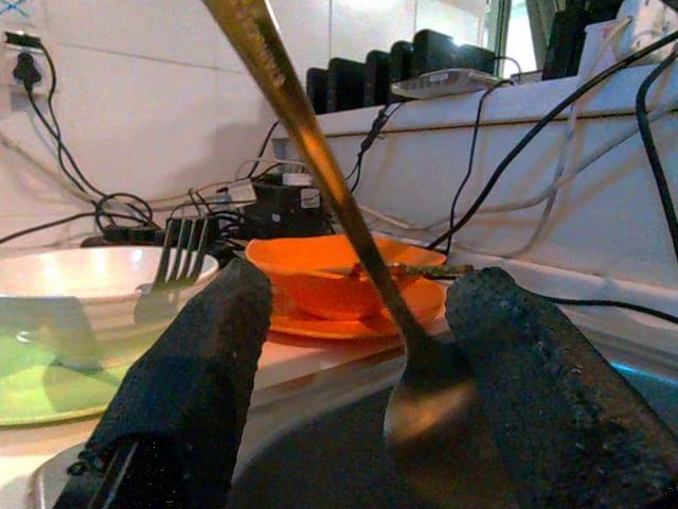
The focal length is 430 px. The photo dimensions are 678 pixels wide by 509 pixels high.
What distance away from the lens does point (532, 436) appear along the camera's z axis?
0.067 meters

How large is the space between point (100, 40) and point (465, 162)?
2.022 ft

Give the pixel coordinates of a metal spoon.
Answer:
(349, 233)

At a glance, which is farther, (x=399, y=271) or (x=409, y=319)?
(x=399, y=271)

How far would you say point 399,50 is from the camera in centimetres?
68.4

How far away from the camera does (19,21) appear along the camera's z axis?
63.3cm

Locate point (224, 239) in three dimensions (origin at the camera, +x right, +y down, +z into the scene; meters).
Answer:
(-0.169, -0.013, 0.637)

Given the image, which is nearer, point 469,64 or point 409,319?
point 409,319

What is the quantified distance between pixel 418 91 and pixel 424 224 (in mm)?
175

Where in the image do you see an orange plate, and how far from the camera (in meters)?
(349,281), 0.337 meters

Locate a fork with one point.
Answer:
(181, 249)

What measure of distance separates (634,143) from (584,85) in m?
0.067

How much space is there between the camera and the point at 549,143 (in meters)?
0.433

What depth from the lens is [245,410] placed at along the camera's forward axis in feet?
0.254

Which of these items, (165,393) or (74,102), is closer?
(165,393)

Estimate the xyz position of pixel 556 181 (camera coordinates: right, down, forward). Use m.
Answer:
(0.208, -0.062, 0.403)

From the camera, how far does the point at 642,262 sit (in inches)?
15.27

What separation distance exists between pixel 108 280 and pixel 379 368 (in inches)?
9.12

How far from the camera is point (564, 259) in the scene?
448 millimetres

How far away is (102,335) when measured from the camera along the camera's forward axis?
264mm
